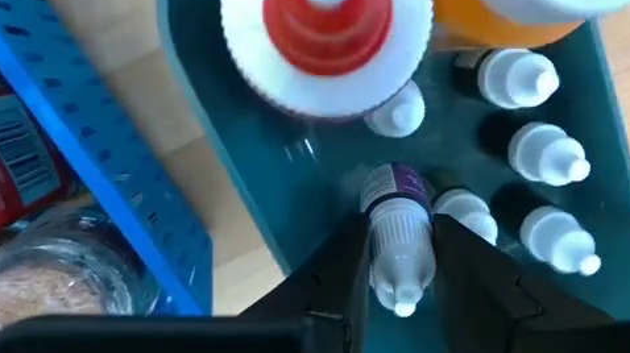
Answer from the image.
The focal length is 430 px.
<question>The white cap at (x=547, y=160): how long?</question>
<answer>0.024m</answer>
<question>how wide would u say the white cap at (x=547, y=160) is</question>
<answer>0.017m</answer>
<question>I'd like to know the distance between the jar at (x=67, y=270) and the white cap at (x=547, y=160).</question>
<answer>0.127m</answer>
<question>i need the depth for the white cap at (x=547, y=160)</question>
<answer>0.122m</answer>
